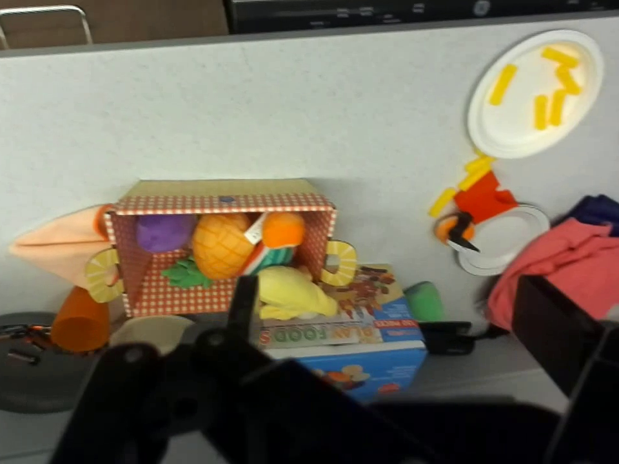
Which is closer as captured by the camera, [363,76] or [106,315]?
[363,76]

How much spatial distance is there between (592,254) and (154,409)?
0.840m

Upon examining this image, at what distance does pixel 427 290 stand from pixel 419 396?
20.6 cm

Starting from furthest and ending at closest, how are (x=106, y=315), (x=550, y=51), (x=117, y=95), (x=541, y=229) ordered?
1. (x=541, y=229)
2. (x=106, y=315)
3. (x=550, y=51)
4. (x=117, y=95)

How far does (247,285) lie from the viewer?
14.4cm

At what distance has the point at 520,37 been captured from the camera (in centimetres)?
59.2

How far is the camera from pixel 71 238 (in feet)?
2.081

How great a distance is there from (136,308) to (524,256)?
622 mm

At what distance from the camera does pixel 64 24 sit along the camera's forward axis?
59.6 centimetres

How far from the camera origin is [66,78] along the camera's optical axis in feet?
1.707

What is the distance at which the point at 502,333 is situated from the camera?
0.995 metres

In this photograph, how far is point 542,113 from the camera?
0.666m

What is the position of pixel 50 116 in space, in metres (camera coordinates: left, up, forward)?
(0.303, 0.136, 0.543)

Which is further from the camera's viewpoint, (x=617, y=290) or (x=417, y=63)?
(x=617, y=290)

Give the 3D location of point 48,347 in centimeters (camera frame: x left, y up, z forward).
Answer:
(42.9, -19.0, 76.1)

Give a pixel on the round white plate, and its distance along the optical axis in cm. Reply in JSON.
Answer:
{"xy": [512, 131], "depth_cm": 67.7}

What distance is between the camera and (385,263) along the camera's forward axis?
0.807 m

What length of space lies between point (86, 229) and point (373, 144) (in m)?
0.405
